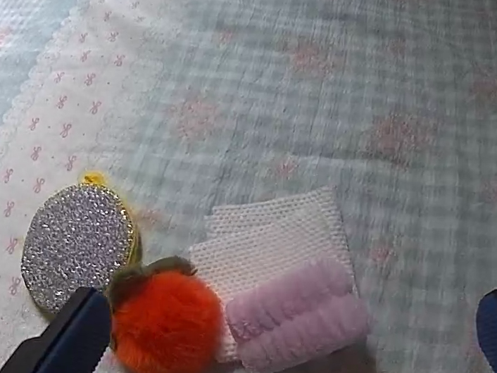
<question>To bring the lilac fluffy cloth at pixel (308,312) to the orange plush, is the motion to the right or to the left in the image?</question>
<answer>Left.</answer>
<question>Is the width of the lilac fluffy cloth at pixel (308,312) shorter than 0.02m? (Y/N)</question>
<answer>N.</answer>
